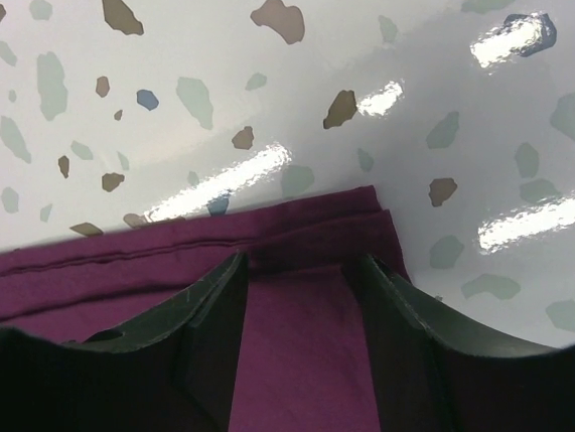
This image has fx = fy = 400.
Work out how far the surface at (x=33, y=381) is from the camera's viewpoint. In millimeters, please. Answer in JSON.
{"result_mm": 39}

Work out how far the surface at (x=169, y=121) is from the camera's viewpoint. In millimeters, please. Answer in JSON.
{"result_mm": 157}

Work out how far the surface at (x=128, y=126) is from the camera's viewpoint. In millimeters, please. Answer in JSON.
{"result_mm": 164}

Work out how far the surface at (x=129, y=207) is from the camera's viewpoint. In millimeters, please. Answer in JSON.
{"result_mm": 177}

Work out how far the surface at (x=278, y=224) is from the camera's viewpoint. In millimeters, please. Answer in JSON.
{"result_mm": 155}

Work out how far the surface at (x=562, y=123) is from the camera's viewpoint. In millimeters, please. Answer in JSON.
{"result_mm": 117}

